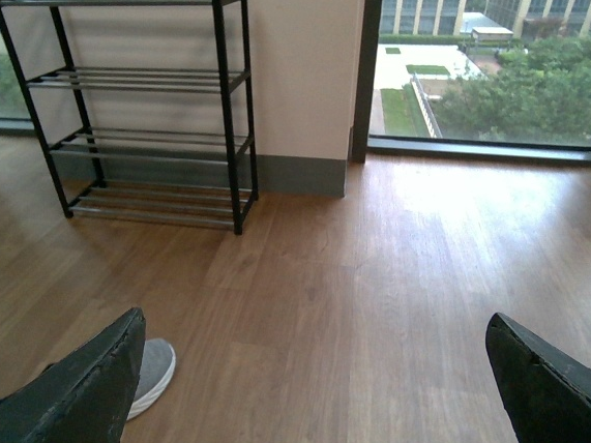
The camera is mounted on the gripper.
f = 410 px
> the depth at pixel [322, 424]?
0.611 m.
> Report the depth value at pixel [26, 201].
1.174 m.
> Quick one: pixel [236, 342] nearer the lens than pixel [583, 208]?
Yes.
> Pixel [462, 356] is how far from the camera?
0.719 m.
